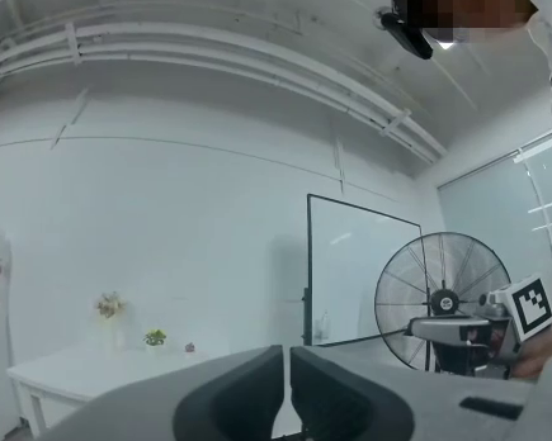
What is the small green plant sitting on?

The table on the left

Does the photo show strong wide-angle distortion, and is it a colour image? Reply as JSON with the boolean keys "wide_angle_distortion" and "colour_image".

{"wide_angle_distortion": true, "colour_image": true}

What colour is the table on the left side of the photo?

White

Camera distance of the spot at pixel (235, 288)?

3.7 feet

